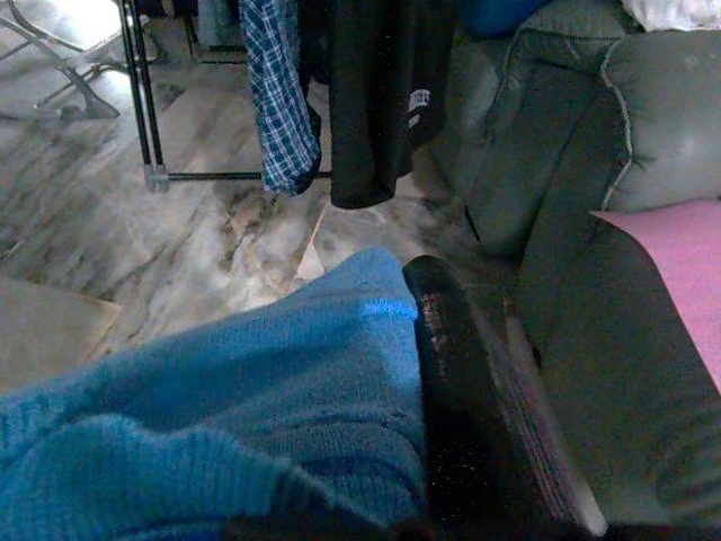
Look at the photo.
The distance from the camera to the point at (285, 248) is 1060 millimetres.
The estimated depth of the point at (185, 186) from the camera is 1172 millimetres.
Measured from the camera, the rack @ (140, 90) is 1018 millimetres away.
